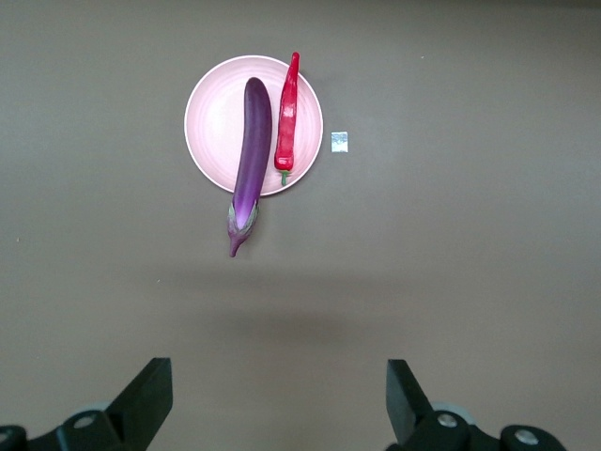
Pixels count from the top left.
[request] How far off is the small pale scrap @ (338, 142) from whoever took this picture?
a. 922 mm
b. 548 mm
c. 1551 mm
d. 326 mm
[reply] b.
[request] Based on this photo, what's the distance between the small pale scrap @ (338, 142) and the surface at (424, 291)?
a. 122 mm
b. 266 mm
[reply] b.
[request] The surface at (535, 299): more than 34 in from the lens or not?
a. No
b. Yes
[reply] a.
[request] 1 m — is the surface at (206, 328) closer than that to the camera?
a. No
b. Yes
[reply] b.
